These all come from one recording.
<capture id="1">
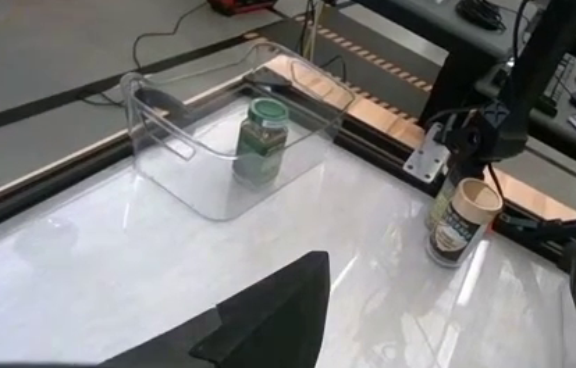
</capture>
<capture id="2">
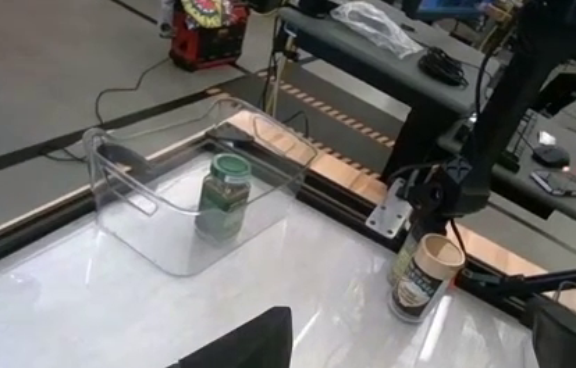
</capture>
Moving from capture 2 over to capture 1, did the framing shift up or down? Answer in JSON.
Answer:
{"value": "down"}
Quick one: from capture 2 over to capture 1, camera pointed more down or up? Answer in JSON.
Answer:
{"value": "down"}
